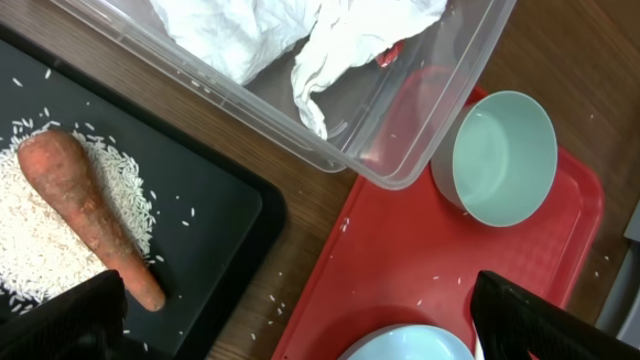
**Question:** Please find the distance between the red tray near (407, 251) and the gripper's fingertips. [centimeters] Round it. Digits only.
**Answer:** 27

**Question:** How far does the arm still need to advance before the fingertips are even with the black tray near (214, 250)? [centimeters] Round it. Digits only.
**Answer:** 16

**Question:** Measure the sideways offset of the black tray near (214, 250) from the jaws. [centimeters] Round it.
**Answer:** 7 to the left

**Question:** Are my finger tips less than 30 cm off from the rice near (34, 259)? Answer yes or no.
**Answer:** yes

